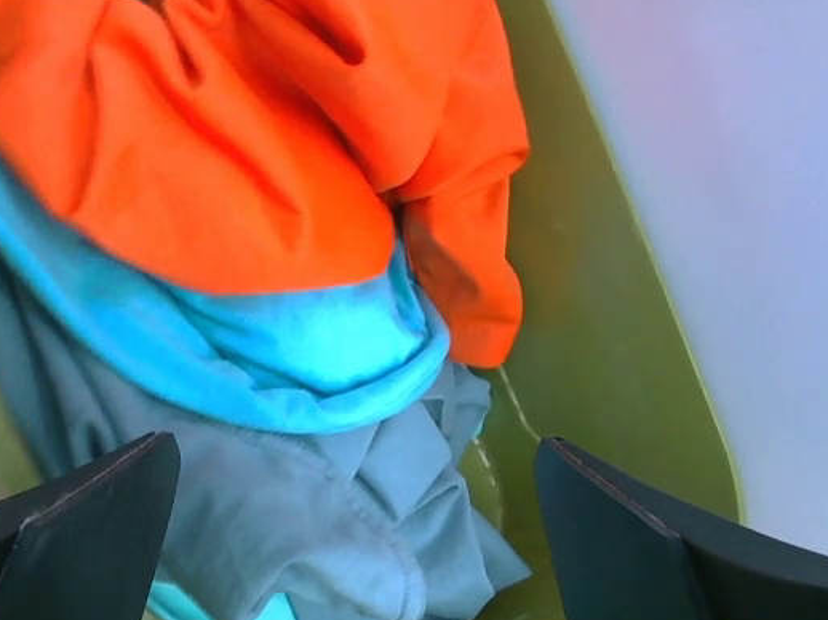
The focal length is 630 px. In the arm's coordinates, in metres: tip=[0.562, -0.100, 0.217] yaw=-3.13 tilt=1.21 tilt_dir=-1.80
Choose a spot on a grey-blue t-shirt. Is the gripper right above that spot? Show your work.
Grey-blue t-shirt: at (312, 520)
Spot straight below the gripper: (225, 480)
Gap right in the picture ≈ 0.030 m
Gap up in the picture ≈ -0.012 m
Picture right, in the arm's axes = (cos(yaw), sin(yaw)) = (cos(-3.13), sin(-3.13)) = (-1.000, -0.012)
Picture up, in the arm's axes = (-sin(yaw), cos(yaw)) = (0.012, -1.000)
Move = gap right × picture right + gap up × picture up = 0.030 × (-1.000, -0.012) + (-0.012) × (0.012, -1.000) = (-0.030, 0.012) m
Goal = tip + move = (0.562, -0.100) + (-0.030, 0.012) = (0.532, -0.088) m
Distance to move = √((-0.030)² + 0.012²) = 0.032 m
Lined up (within 0.02 m)? 0.032 ≥ 0.02, so no
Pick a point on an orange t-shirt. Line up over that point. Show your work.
Orange t-shirt: at (200, 136)
Spot straight below the gripper: (225, 480)
Gap right in the picture ≈ -0.029 m
Gap up in the picture ≈ 0.107 m
Picture right, in the arm's axes = (cos(yaw), sin(yaw)) = (cos(-3.13), sin(-3.13)) = (-1.000, -0.012)
Picture up, in the arm's axes = (-sin(yaw), cos(yaw)) = (0.012, -1.000)
Move = gap right × picture right + gap up × picture up = -0.029 × (-1.000, -0.012) + 0.107 × (0.012, -1.000) = (0.030, -0.107) m
Goal = tip + move = (0.562, -0.100) + (0.030, -0.107) = (0.592, -0.207) m
Distance to move = √(0.030² + (-0.107)²) = 0.111 m
Lined up to begin with (within 0.02 m)? 0.111 ≥ 0.02, so no
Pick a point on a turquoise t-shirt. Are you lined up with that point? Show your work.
Turquoise t-shirt: at (280, 352)
Spot straight below the gripper: (225, 480)
Gap right in the picture ≈ 0.017 m
Gap up in the picture ≈ 0.049 m
Picture right, in the arm's axes = (cos(yaw), sin(yaw)) = (cos(-3.13), sin(-3.13)) = (-1.000, -0.012)
Picture up, in the arm's axes = (-sin(yaw), cos(yaw)) = (0.012, -1.000)
Move = gap right × picture right + gap up × picture up = 0.017 × (-1.000, -0.012) + 0.049 × (0.012, -1.000) = (-0.016, -0.049) m
Goal = tip + move = (0.562, -0.100) + (-0.016, -0.049) = (0.546, -0.149) m
Distance to move = √((-0.016)² + (-0.049)²) = 0.052 m
Lined up (within 0.02 m)? 0.052 ≥ 0.02, so no
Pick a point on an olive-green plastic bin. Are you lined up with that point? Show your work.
Olive-green plastic bin: at (600, 312)
Spot straight below the gripper: (225, 480)
Gap right in the picture ≈ 0.183 m
Gap up in the picture ≈ 0.093 m
Picture right, in the arm's axes = (cos(yaw), sin(yaw)) = (cos(-3.13), sin(-3.13)) = (-1.000, -0.012)
Picture up, in the arm's axes = (-sin(yaw), cos(yaw)) = (0.012, -1.000)
Move = gap right × picture right + gap up × picture up = 0.183 × (-1.000, -0.012) + 0.093 × (0.012, -1.000) = (-0.182, -0.095) m
Goal = tip + move = (0.562, -0.100) + (-0.182, -0.095) = (0.380, -0.195) m
Distance to move = √((-0.182)² + (-0.095)²) = 0.205 m
Lined up (within 0.02 m)? 0.205 ≥ 0.02, so no
